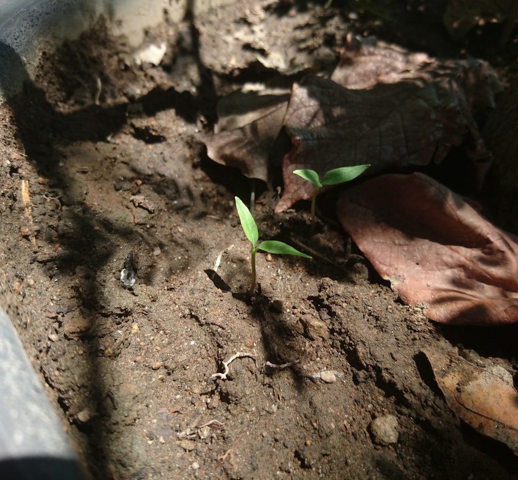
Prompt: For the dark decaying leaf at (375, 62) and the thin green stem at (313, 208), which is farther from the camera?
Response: The more distant is the dark decaying leaf.

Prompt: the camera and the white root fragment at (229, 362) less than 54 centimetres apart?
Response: yes

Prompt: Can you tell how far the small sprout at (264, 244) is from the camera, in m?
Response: 0.230 metres, roughly.

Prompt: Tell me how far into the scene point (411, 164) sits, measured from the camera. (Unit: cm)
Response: I'd say 27.4 centimetres.

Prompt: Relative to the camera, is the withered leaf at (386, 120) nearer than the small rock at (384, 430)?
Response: no

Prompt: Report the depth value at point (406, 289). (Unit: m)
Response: The camera is 0.244 metres from point (406, 289).

